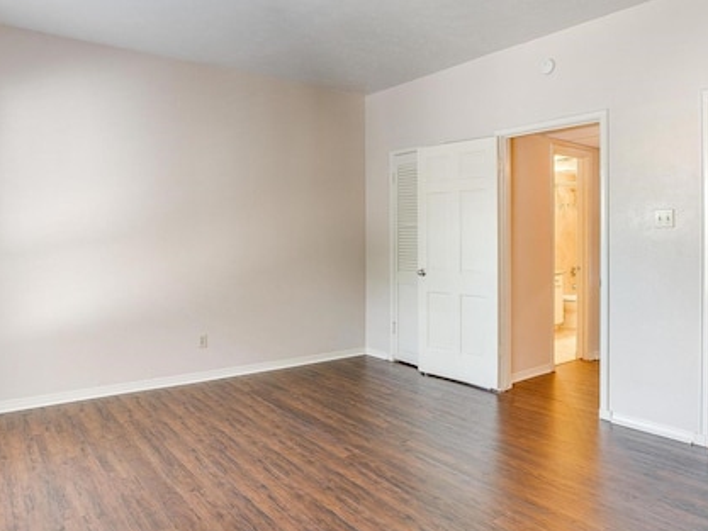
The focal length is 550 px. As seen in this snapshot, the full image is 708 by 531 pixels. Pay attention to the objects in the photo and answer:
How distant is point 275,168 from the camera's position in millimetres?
5420

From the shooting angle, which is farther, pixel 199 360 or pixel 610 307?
pixel 199 360

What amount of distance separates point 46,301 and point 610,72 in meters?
4.52

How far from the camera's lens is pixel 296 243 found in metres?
5.59

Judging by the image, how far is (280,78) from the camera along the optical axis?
17.6 ft

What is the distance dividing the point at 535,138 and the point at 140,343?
158 inches

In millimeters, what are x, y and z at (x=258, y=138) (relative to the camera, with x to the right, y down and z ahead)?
(-929, -1245, 5291)

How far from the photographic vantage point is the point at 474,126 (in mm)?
4837

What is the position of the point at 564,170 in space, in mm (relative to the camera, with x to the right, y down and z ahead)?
(2958, -1348, 7744)

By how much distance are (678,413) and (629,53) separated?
2421mm

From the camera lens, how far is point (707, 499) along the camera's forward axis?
112 inches

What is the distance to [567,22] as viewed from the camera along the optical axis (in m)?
3.94

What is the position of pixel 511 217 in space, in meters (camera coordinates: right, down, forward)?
(1.42, -0.43, 4.96)

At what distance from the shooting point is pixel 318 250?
5.75 metres

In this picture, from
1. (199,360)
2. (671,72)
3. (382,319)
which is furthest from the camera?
(382,319)

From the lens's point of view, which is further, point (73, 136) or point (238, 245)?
point (238, 245)

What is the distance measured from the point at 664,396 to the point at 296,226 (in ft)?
11.4

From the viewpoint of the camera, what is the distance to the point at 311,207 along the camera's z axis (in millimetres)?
5686

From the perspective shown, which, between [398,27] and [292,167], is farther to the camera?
[292,167]

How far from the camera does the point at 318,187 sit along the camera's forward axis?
573 cm

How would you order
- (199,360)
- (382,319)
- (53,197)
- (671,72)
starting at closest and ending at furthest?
1. (671,72)
2. (53,197)
3. (199,360)
4. (382,319)

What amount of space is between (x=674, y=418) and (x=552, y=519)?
156 centimetres

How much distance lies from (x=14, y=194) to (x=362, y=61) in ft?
9.89
